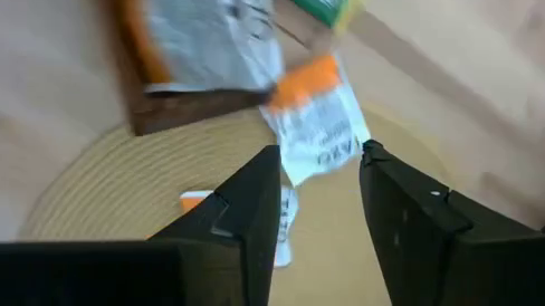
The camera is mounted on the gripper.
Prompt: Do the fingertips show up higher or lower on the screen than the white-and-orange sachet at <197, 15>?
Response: Lower.

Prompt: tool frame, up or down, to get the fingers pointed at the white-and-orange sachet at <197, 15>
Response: Up.

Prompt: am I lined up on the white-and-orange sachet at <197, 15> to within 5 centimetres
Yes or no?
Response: No.

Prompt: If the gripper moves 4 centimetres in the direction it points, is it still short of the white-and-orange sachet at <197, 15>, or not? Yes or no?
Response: Yes.

